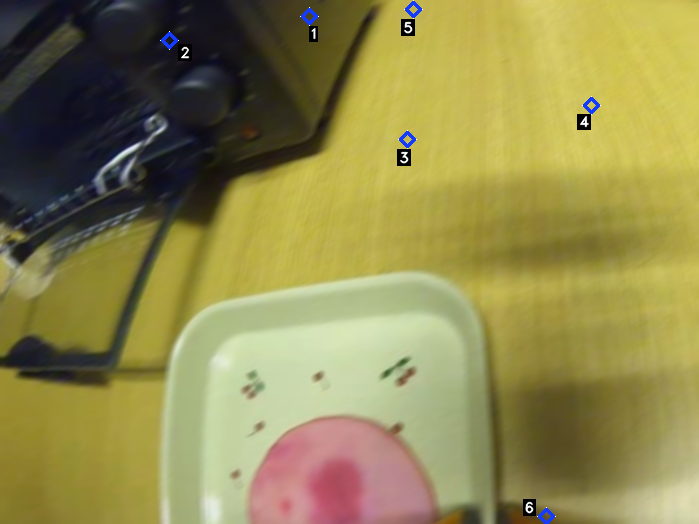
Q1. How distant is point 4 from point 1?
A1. 7.1 inches

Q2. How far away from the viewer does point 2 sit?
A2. 7.7 inches

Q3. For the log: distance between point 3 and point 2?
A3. 5.9 inches

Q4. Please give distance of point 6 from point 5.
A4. 17.6 inches

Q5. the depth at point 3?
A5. 10.0 inches

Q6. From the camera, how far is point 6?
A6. 4.8 inches

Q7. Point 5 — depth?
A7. 14.7 inches

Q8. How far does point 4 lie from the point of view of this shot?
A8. 8.5 inches

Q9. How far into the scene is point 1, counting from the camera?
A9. 10.0 inches

